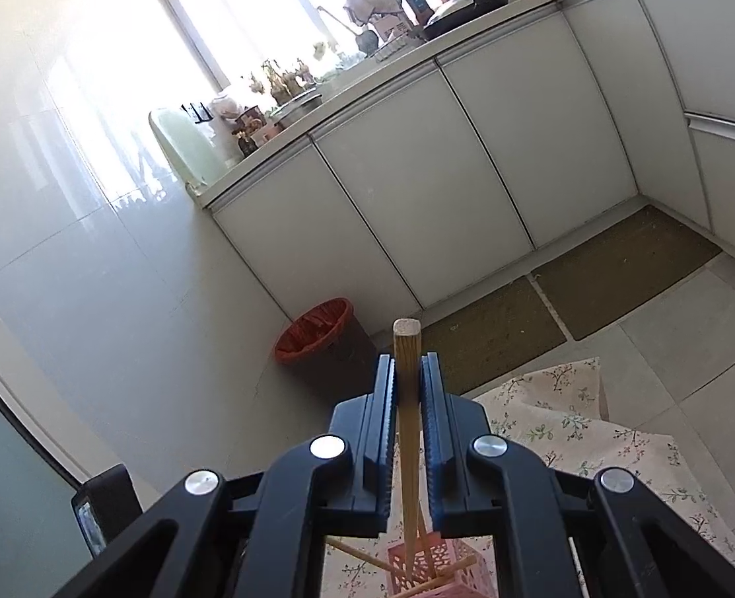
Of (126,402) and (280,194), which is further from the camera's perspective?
(280,194)

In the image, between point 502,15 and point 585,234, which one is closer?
point 502,15

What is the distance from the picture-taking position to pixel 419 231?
1.181 m

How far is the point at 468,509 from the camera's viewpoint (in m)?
0.066

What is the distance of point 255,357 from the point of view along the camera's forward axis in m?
1.102

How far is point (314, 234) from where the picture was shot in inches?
47.47

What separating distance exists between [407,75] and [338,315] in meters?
0.726

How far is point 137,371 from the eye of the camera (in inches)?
28.44

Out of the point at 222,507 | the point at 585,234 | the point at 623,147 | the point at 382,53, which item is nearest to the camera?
the point at 222,507

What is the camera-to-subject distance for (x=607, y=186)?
1.062m

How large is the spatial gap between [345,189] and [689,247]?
100.2 cm

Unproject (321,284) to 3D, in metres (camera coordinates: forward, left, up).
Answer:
(1.288, 0.145, 0.045)

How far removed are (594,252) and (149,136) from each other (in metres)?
1.428

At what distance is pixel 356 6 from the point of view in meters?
1.114

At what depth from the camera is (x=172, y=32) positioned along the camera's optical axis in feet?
4.506

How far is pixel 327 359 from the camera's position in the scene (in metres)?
1.068

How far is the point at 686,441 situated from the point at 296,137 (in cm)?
117.0

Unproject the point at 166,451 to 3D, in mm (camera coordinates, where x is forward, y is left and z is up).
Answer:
(693, 400, -303)

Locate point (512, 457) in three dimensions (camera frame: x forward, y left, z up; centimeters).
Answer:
(7.3, -2.8, -3.2)

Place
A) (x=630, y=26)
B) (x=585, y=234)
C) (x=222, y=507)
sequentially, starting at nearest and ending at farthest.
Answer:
(x=222, y=507), (x=630, y=26), (x=585, y=234)

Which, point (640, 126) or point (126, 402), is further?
point (640, 126)

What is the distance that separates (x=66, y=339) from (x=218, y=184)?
68.6 cm

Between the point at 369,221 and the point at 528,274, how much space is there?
1.779 feet
